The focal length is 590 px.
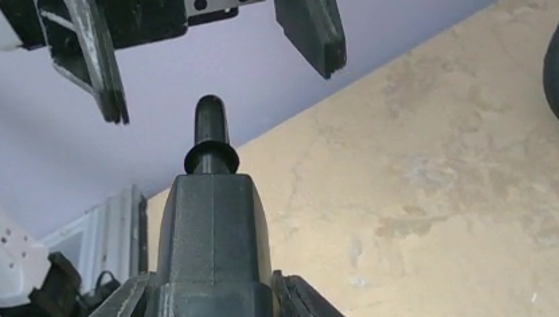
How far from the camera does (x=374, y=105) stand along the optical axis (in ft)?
2.58

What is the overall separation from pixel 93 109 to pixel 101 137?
0.05 metres

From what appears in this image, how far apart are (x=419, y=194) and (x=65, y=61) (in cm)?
47.7

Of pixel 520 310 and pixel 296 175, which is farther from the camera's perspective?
pixel 296 175

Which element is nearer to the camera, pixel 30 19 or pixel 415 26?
pixel 30 19

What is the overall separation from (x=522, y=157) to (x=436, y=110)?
137 millimetres

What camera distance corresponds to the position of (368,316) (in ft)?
1.84

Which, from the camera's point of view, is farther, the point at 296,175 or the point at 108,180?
the point at 108,180

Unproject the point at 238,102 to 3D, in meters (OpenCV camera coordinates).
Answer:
(-0.062, -0.082, 0.861)

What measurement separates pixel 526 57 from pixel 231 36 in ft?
1.22

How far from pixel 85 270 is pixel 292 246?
335mm

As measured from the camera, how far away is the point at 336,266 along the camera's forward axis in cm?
62.0

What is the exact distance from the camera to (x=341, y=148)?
0.75 metres

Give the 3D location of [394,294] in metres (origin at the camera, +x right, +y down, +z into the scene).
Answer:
(0.106, 0.128, 0.562)

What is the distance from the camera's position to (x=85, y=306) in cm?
69.5

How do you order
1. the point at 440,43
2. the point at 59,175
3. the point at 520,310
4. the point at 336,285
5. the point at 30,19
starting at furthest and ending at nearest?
the point at 59,175 > the point at 440,43 > the point at 336,285 > the point at 520,310 > the point at 30,19

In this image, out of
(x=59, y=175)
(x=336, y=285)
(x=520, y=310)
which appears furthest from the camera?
(x=59, y=175)

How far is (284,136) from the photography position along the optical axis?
834 millimetres

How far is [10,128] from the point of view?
0.83 meters

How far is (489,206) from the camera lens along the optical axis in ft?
1.92

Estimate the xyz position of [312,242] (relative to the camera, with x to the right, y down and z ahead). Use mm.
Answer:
(35, 94, 663)

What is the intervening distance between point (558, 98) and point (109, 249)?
0.60 metres

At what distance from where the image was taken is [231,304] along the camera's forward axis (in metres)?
0.10
